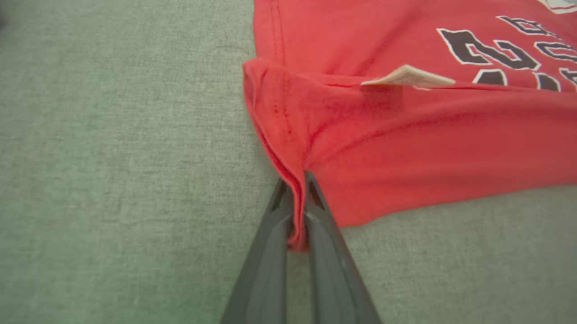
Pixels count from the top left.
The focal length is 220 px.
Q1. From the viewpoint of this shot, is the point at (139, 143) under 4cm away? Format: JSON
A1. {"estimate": false}

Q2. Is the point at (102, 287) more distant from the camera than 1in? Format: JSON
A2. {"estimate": true}

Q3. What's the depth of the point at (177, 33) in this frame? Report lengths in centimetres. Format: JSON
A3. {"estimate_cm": 12.6}

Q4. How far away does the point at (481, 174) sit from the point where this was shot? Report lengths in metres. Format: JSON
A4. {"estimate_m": 0.116}

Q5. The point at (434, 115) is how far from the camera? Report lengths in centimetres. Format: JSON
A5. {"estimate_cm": 12.3}

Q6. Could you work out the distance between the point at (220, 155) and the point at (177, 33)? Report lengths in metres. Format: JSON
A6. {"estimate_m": 0.086}

